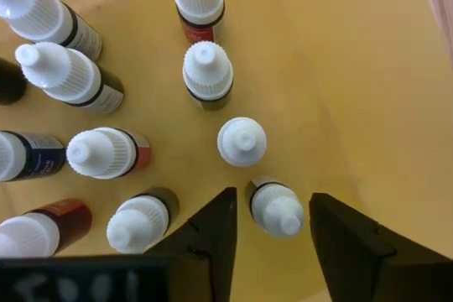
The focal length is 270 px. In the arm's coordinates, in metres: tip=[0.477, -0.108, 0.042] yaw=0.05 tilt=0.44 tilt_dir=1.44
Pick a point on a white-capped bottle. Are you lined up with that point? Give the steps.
White-capped bottle: at (274, 208)
Where the gripper would land: (277, 201)
Offset right in the image ~ -0.004 m
Offset up in the image ~ -0.001 m
Image right, in the arm's axes = (cos(yaw), sin(yaw)) = (cos(0.05), sin(0.05)) = (0.999, 0.050)
Image up, in the arm's axes = (-sin(yaw), cos(yaw)) = (-0.050, 0.999)
Move = offset right * image right + offset up * image up = -0.004 * (0.999, 0.050) + (-0.001) * (-0.050, 0.999) = (-0.004, -0.001) m
New position = tip + move = (0.477, -0.108) + (-0.004, -0.001) = (0.473, -0.109) m
Distance to move = sqrt((-0.004)**2 + (-0.001)**2) = 0.004 m
Lined up (within 0.02 m)? 0.004 < 0.02, so yes
